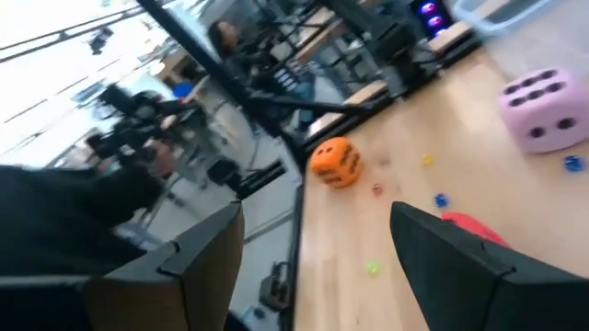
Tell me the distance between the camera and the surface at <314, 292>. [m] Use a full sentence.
By my estimate, the surface at <314, 292> is 0.507m from the camera.
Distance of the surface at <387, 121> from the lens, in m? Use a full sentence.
The camera sees the surface at <387, 121> at a depth of 0.703m.
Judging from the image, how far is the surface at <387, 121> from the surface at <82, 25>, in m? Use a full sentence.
A straight line from the surface at <387, 121> to the surface at <82, 25> would be 4.022m long.
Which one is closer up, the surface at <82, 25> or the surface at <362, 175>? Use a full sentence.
Weighing the surface at <82, 25> against the surface at <362, 175> for camera distance, the nearer is the surface at <362, 175>.
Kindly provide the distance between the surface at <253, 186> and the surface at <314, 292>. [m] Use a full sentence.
The vector from the surface at <253, 186> to the surface at <314, 292> has a length of 0.511m.
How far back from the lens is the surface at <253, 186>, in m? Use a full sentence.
The range from the camera to the surface at <253, 186> is 0.967m.
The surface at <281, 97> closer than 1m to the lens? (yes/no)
yes
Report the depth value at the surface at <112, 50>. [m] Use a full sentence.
From where the picture was taken, the surface at <112, 50> is about 4.755m away.
